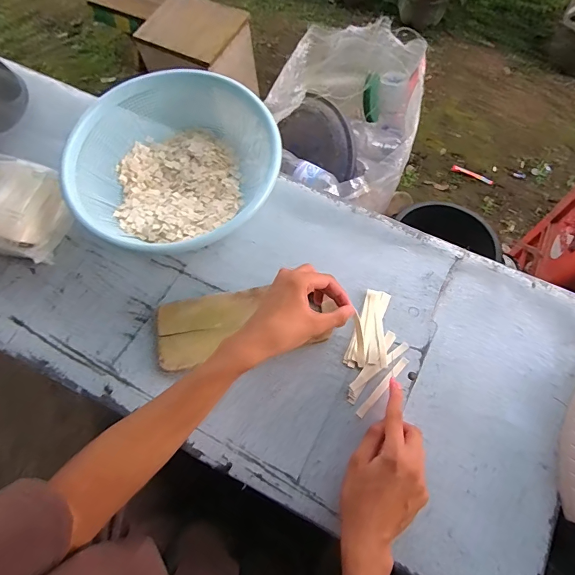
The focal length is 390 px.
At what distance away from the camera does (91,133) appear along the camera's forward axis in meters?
0.57

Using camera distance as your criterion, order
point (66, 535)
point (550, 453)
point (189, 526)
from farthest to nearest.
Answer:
point (189, 526) > point (550, 453) > point (66, 535)

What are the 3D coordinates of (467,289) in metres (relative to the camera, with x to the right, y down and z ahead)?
(0.252, 0.003, 0.526)

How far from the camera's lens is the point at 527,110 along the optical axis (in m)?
1.74

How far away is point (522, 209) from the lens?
1590mm

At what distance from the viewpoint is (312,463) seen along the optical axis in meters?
0.46

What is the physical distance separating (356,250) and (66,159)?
0.41m

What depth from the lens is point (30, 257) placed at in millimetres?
541

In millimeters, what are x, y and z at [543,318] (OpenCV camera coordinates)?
(344, 41, 498)

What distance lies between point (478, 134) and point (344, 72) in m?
1.18

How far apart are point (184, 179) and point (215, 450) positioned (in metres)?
0.39

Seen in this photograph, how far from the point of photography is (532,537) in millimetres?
412

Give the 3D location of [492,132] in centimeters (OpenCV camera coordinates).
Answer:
(93.9, -70.8, 171.6)

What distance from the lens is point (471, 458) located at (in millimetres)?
447

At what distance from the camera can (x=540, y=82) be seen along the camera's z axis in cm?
181.6

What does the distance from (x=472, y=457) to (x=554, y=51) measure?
2.31 m

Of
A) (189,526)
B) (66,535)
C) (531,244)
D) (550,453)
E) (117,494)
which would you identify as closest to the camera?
(66,535)

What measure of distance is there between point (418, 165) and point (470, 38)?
931 millimetres

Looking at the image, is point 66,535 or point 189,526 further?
point 189,526

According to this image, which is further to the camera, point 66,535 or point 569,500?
point 569,500

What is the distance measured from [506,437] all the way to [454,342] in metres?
0.13

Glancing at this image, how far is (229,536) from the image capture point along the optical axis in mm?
514

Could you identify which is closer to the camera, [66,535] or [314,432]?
[66,535]
